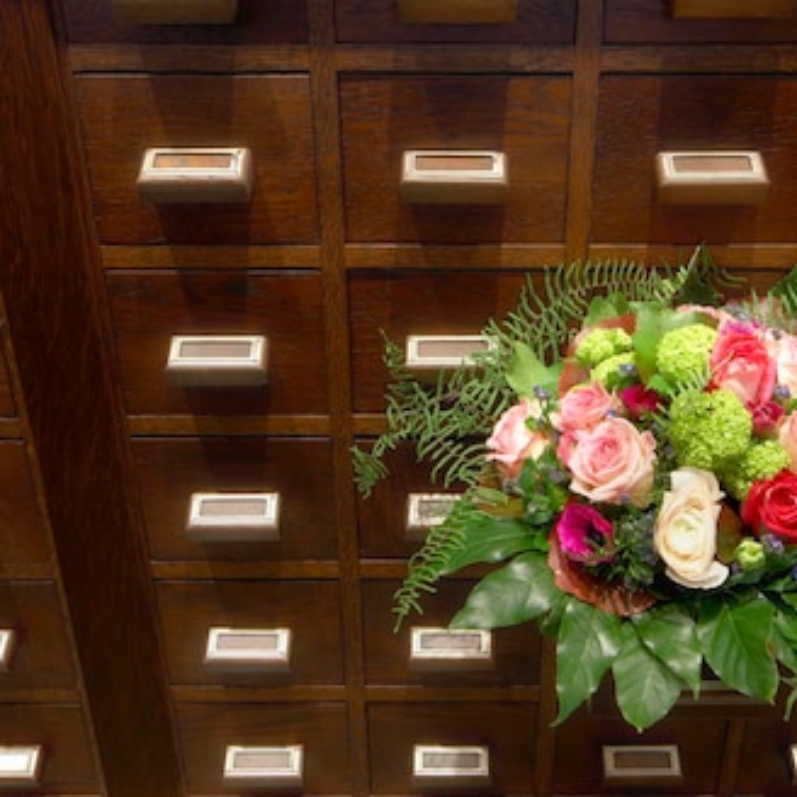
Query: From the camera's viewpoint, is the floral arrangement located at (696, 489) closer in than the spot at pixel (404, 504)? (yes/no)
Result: yes
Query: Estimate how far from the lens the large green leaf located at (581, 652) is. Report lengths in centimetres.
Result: 113.8 centimetres
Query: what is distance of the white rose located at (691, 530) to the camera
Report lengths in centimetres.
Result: 110.0 centimetres
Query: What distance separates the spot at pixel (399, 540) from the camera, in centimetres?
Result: 142.5 centimetres
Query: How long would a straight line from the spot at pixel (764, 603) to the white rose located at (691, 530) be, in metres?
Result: 0.078 metres
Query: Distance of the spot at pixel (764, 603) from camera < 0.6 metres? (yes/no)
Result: no
